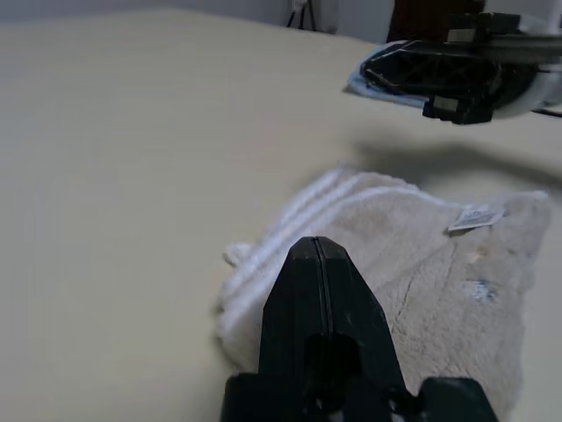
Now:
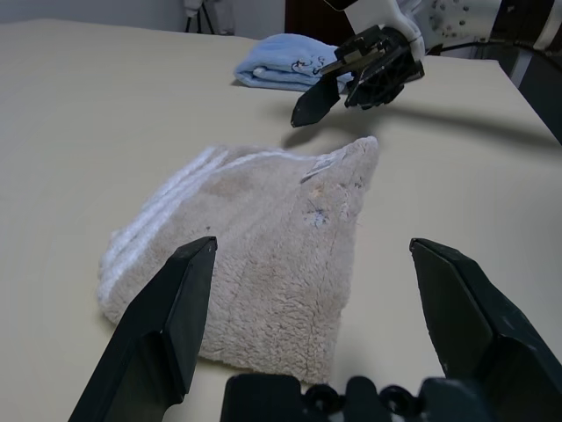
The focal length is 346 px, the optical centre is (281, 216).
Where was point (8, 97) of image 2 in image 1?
[132, 84]
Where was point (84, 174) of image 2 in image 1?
[200, 176]
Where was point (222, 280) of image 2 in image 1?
hidden
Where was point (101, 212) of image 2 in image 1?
[217, 223]
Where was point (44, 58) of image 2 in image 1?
[163, 46]
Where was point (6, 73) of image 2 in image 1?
[131, 59]
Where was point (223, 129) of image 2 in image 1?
[337, 143]
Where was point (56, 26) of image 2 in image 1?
[174, 15]
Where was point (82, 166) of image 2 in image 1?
[198, 167]
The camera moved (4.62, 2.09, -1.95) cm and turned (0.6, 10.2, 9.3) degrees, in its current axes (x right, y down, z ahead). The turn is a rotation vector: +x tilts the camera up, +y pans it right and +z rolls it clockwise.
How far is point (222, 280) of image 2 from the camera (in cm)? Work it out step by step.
In image 1: hidden, so can't triangulate
Depth by eye ≈ 17.1 cm
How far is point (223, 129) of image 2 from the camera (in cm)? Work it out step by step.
In image 1: (337, 143)
Lens distortion: small
Corrected for the turn = (337, 143) rotated by (-0.6, -10.2, -9.3) degrees = (263, 144)
Shift in x = 263 - 223 = 40 px
Pixels from centre = 263 - 281 = -18 px
Depth = (focal length * move right - pixels from centre * move ahead) / shift = (346 * 4.62 - (-18) * (-1.95)) / 40 = (1598.52 - 35.1) / 40 = 1563.42 / 40 = 39.1 cm
